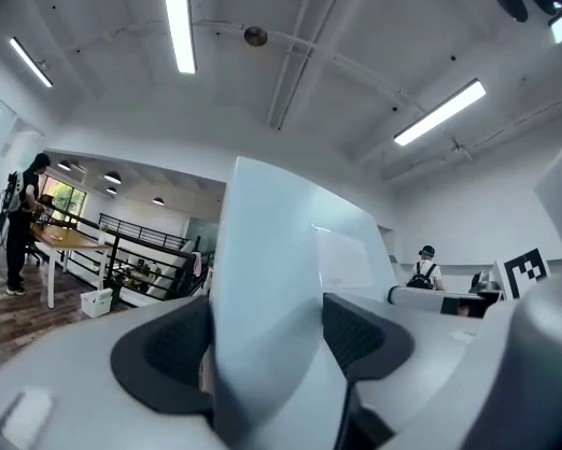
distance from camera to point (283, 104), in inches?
About 87.6 in
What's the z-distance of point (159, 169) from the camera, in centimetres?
About 218.2 cm
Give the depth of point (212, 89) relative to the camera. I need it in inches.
About 85.0 in
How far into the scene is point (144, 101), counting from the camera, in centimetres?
About 210.0 cm
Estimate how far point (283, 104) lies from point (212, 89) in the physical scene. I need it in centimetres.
About 130.0 cm
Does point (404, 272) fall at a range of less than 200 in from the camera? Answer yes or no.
Yes
